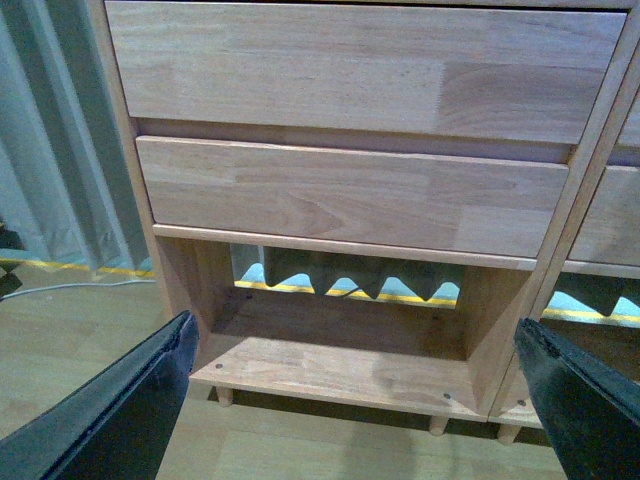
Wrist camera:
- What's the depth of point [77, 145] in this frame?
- 1089 millimeters
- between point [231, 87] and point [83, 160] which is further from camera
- point [83, 160]
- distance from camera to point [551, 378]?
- 87 millimeters
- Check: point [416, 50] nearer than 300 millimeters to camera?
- no
